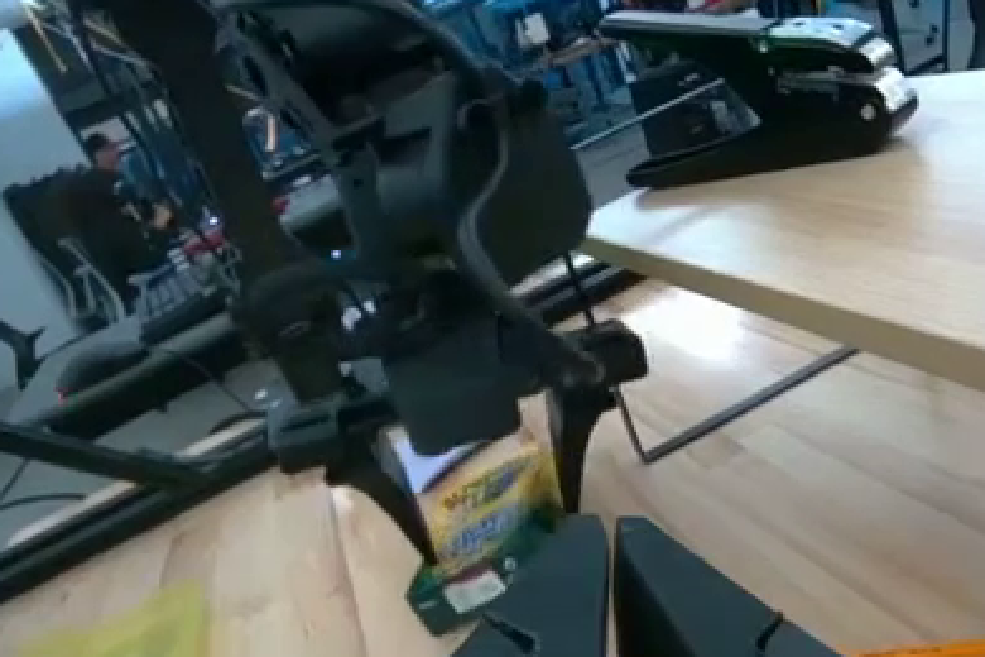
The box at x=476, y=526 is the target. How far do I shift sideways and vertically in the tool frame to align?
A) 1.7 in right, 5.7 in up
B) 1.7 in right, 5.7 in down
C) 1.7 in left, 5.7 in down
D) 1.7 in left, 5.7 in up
C)
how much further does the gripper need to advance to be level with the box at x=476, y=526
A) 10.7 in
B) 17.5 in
A)
